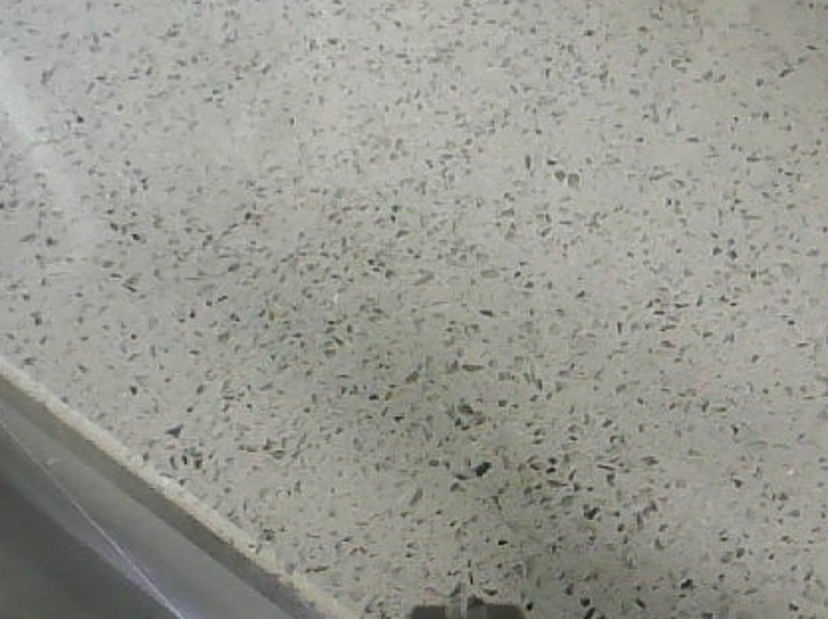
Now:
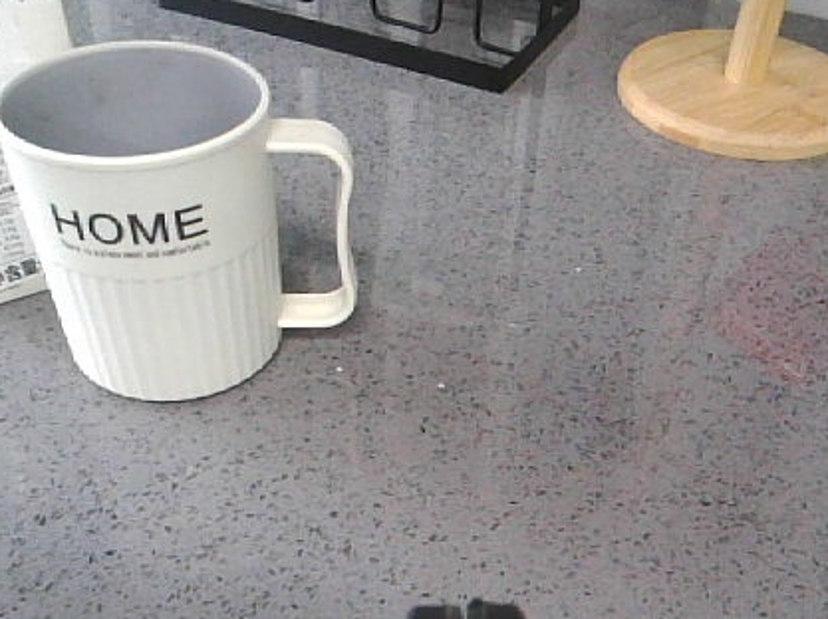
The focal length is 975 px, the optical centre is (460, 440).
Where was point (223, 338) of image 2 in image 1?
out of view
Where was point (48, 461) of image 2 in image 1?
out of view
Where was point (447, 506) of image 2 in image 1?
[730, 41]
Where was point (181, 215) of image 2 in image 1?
out of view
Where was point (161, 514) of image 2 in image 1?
[391, 6]
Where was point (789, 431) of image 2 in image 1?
out of view
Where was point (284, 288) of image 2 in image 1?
out of view
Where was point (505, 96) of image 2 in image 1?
out of view
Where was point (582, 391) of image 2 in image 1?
out of view
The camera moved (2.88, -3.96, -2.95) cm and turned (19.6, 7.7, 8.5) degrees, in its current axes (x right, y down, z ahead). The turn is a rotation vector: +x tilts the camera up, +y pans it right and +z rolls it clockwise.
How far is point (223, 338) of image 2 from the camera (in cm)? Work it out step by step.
Match in image 1: out of view, so can't triangulate
Depth: about 33.4 cm
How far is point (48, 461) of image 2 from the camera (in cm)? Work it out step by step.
Match in image 1: out of view, so can't triangulate
Depth: about 32.4 cm
